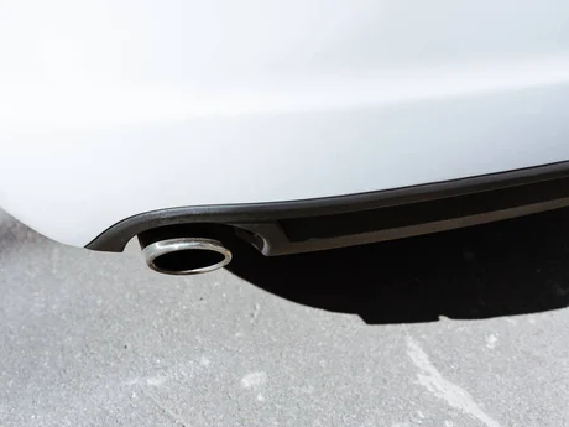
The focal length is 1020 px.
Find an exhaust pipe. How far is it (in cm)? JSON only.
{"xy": [183, 254], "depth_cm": 117.3}
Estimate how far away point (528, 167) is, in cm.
114.1
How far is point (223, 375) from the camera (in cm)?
130.7
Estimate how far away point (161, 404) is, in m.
1.270
